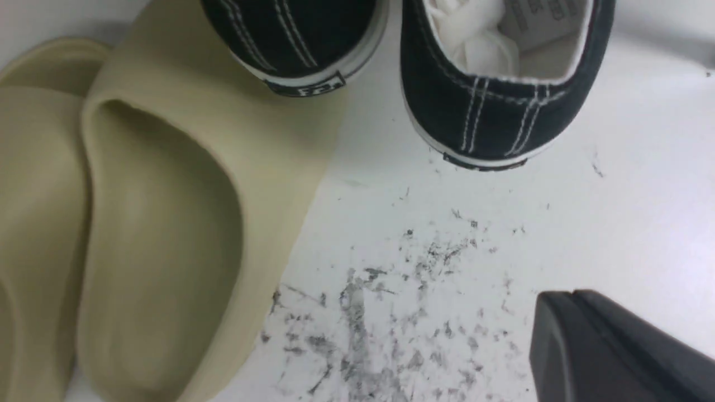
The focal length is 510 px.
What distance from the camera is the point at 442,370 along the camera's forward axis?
262 mm

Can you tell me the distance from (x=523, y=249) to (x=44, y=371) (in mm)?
261

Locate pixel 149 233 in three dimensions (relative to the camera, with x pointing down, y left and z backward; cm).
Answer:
(1.3, 11.8, -27.4)

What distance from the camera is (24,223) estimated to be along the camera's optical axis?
238 mm

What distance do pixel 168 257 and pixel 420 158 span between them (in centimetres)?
14.7

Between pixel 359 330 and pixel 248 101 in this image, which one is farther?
pixel 359 330

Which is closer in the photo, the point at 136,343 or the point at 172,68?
the point at 172,68

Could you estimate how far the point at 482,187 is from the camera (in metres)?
0.269

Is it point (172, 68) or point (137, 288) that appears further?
point (137, 288)

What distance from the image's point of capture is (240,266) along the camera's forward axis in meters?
0.241

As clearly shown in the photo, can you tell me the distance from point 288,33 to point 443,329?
0.556 feet

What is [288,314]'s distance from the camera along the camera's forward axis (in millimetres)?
279

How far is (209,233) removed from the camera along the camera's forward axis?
0.898 feet

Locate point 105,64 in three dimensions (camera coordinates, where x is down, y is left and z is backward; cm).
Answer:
(-6.7, 12.1, -23.5)

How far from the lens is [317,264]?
27.9 centimetres

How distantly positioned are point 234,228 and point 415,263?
0.320 ft

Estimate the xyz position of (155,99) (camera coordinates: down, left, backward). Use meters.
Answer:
(-0.047, 0.090, -0.214)

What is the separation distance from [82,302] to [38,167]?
0.071m

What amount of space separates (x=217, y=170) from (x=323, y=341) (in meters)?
0.109

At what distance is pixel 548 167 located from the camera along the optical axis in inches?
10.42

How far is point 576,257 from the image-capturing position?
25.8 centimetres
